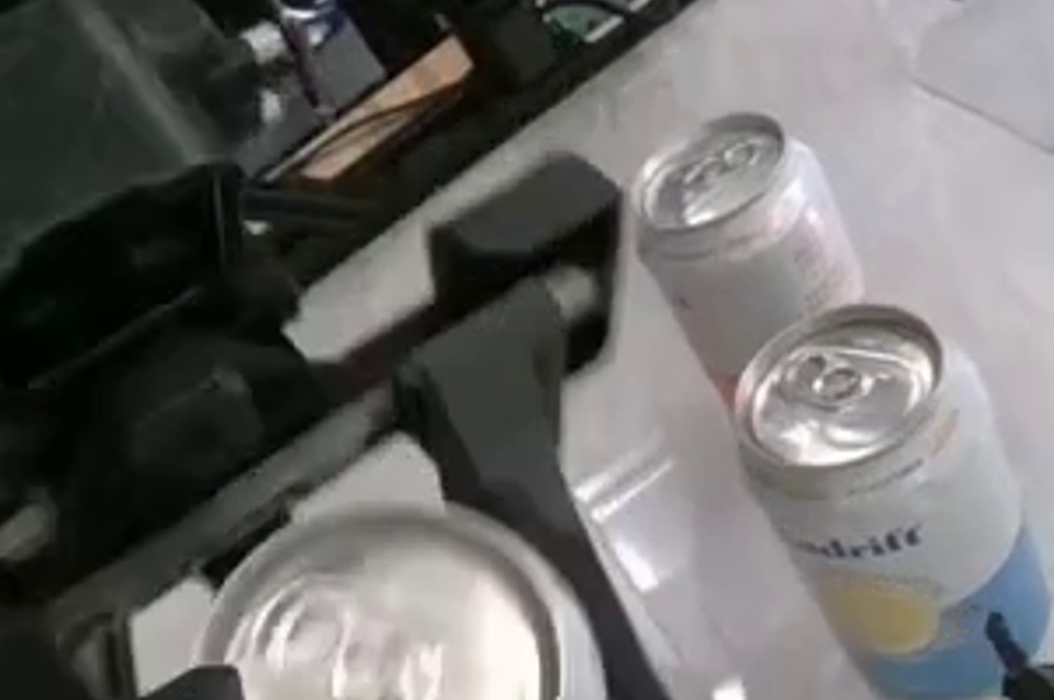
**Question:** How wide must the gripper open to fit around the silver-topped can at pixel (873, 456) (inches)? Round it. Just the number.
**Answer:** 2

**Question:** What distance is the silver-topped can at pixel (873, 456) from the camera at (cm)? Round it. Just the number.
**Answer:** 28

